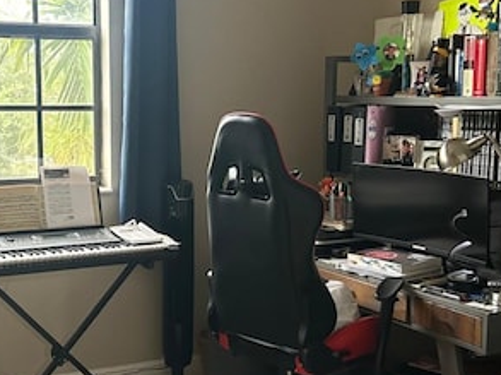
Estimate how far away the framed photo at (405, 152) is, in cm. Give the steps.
Edge pixels: (383, 149), (422, 149)
Actual size ≈ 15.5 cm
Apparent size = 422 - 383 = 39 px
Focal length ≈ 840 px
Distance from the camera = focal length * actual size / apparent size = 840 * 15.5 / 39 = 333.8 cm
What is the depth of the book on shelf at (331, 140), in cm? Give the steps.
Edge pixels: (334, 105), (332, 174)
Actual size ≈ 29.5 cm
Apparent size = sqrt((334 - 332)^2 + (174 - 105)^2) = 69 px
Distance from the camera = focal length * actual size / apparent size = 840 * 29.5 / 69 = 359.1 cm
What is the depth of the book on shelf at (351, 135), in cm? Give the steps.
Edge pixels: (350, 107), (349, 169)
Actual size ≈ 26.2 cm
Apparent size = sqrt((350 - 349)^2 + (169 - 107)^2) = 62 px
Distance from the camera = focal length * actual size / apparent size = 840 * 26.2 / 62 = 355.0 cm
